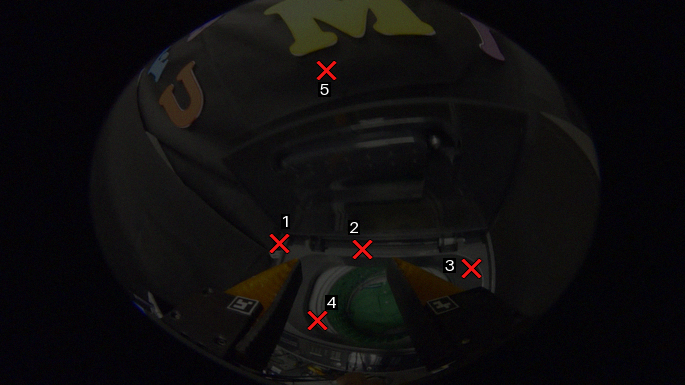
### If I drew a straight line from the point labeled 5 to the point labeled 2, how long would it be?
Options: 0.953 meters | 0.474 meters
0.474 meters

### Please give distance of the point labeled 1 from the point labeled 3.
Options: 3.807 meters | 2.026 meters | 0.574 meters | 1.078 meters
1.078 meters

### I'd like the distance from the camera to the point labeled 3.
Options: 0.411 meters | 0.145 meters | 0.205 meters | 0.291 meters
0.205 meters

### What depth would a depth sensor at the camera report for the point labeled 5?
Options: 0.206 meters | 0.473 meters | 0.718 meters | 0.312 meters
0.312 meters

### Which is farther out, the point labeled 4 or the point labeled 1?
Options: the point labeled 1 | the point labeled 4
the point labeled 1

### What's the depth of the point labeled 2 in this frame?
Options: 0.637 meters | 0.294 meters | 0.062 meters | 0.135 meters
0.294 meters

